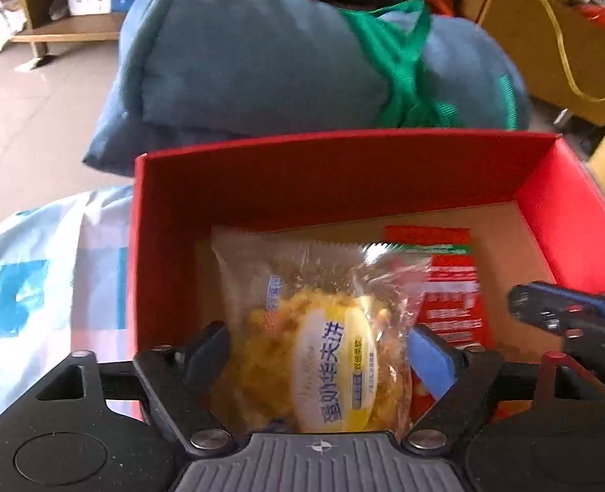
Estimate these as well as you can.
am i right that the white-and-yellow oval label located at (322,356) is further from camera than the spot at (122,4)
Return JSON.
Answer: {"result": false}
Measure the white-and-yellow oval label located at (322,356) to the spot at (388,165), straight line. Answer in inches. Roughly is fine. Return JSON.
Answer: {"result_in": 5}
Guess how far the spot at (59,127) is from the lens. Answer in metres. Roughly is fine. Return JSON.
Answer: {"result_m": 0.64}
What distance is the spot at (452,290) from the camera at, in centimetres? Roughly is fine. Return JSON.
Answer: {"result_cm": 21}
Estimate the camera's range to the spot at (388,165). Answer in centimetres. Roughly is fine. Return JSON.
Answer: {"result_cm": 21}
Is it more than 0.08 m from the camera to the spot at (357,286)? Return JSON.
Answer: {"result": true}
